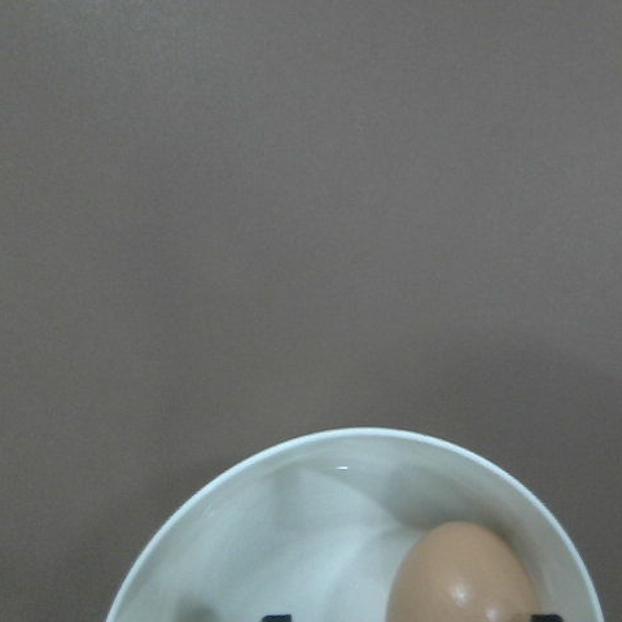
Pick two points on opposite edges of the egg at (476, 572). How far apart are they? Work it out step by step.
Actual span: about 3.4 cm
Edges: (398, 572), (525, 572)
Span in pixels = 525 - 398 = 127 px
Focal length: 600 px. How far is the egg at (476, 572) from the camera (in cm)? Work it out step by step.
Distance = focal length * actual span / span in pixels = 600 * 3.4 / 127 = 16.1 cm
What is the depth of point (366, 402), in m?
0.191
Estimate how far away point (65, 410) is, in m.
0.178
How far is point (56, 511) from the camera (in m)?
0.175
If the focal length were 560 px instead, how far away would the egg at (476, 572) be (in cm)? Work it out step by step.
Distance = focal length * actual span / span in pixels = 560 * 3.4 / 127 = 15.0 cm
